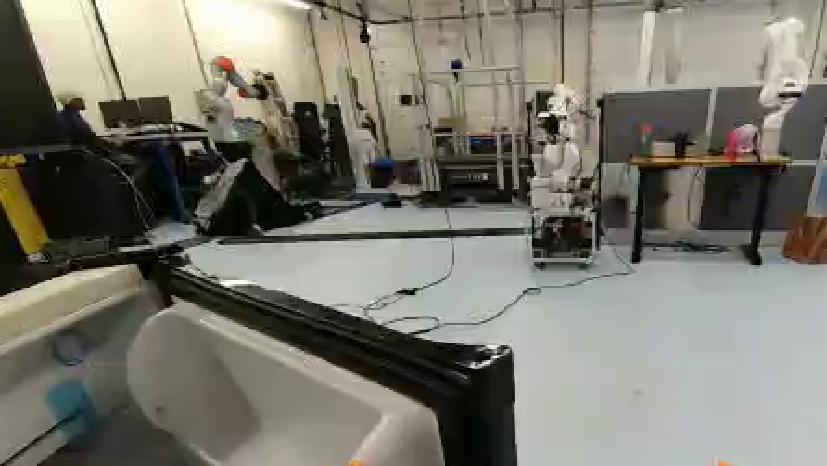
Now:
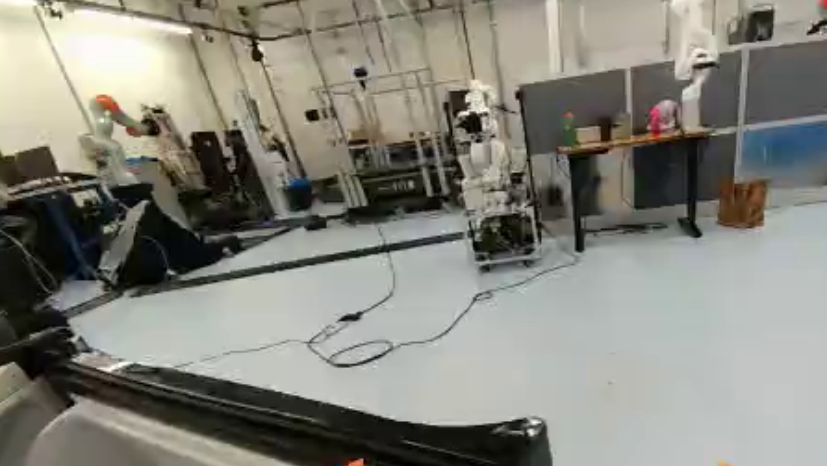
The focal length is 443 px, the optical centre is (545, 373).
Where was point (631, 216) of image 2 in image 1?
[693, 235]
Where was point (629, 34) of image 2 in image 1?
[725, 54]
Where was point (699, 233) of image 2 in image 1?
[761, 261]
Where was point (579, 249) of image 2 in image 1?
[635, 260]
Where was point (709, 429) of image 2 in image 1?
[726, 452]
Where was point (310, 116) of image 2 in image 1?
[403, 100]
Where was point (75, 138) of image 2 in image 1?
[192, 92]
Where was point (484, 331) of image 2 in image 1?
[528, 324]
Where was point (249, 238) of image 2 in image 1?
[330, 206]
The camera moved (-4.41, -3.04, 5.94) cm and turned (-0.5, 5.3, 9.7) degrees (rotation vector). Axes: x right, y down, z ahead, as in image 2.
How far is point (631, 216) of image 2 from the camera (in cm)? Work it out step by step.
Match in image 1: (693, 235)
Lens distortion: small
With the camera's turn undone = (693, 235) rotated by (0.5, -5.3, -9.7) degrees = (624, 215)
Disparity in x = 624 - 631 = -7 px, too small to triangulate
Depth by eye ≈ 373.3 cm
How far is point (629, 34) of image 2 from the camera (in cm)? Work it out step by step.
Match in image 1: (725, 54)
Lens distortion: small
With the camera's turn undone = (725, 54) rotated by (0.5, -5.3, -9.7) degrees = (625, 35)
Disparity in x = 625 - 629 = -4 px, too small to triangulate
Depth by eye ≈ 693.4 cm
